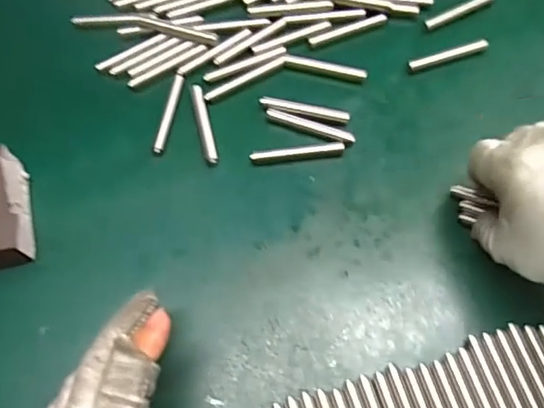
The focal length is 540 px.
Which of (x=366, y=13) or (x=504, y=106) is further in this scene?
(x=366, y=13)

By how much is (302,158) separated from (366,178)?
0.04 m

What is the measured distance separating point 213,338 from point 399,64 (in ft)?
0.73

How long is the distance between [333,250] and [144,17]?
218 millimetres

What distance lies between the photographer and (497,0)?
393 mm

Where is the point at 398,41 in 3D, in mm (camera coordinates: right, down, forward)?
(90, -114, 381)

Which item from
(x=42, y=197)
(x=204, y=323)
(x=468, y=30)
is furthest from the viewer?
(x=468, y=30)

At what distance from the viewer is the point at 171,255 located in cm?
32.2

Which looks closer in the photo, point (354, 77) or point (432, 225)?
point (432, 225)

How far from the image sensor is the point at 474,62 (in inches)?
14.58

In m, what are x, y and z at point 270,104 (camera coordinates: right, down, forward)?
(0.000, -0.065, 0.358)

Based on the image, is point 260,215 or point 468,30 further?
point 468,30

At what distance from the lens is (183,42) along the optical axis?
38.4 cm

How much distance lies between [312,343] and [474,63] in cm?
22.4

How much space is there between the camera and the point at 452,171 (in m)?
0.33

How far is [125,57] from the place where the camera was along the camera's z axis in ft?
1.25

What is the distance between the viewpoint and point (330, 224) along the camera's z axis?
1.062ft

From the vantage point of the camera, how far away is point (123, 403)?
0.22 m

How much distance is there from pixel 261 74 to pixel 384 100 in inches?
3.35

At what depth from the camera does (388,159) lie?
34.1 cm

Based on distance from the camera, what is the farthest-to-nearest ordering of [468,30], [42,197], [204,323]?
[468,30], [42,197], [204,323]

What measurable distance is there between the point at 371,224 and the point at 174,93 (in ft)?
0.52

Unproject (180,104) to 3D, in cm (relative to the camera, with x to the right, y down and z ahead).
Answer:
(-6.0, -6.5, 36.3)
